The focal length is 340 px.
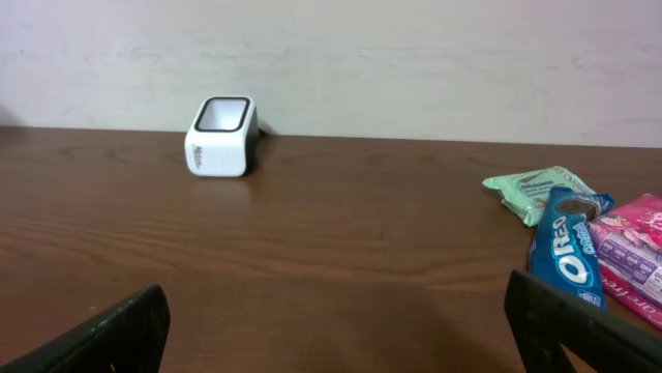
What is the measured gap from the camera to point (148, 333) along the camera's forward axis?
0.281 feet

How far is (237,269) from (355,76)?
1.209 feet

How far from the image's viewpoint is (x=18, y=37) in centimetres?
58.4

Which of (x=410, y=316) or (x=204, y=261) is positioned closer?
(x=410, y=316)

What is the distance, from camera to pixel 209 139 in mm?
461

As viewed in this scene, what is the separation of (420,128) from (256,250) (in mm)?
372

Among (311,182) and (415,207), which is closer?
(415,207)

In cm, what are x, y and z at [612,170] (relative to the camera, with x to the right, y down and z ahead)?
(42.9, -2.2, 50.0)

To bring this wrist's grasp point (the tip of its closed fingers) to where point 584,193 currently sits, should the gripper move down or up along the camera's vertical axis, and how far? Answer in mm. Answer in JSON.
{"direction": "up", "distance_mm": 25}

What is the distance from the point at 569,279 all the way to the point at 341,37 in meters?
0.434

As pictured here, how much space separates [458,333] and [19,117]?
86.8cm

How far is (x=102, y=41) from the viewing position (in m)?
0.569

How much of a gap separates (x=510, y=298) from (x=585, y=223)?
29.3 cm

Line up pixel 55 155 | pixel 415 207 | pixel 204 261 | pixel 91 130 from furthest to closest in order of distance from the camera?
pixel 91 130
pixel 55 155
pixel 415 207
pixel 204 261

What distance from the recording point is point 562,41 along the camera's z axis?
0.494 m

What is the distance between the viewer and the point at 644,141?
55.5 centimetres

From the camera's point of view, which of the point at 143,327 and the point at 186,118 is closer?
the point at 143,327

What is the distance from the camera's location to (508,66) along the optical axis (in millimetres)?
520

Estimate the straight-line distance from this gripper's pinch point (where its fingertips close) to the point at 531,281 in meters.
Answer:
0.054

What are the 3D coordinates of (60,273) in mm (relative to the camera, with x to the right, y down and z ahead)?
(-268, 88, 332)

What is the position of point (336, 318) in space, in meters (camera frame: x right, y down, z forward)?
(0.007, 0.113, 0.284)

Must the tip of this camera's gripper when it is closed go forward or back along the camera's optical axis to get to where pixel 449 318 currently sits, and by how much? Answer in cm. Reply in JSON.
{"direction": "forward", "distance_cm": 18.8}

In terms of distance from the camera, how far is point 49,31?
0.572m

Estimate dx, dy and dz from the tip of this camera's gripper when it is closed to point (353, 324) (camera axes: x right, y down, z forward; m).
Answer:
(0.021, 0.082, 0.185)

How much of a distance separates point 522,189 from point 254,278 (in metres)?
0.330

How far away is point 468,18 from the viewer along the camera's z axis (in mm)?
493

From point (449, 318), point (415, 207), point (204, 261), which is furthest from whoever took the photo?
point (415, 207)
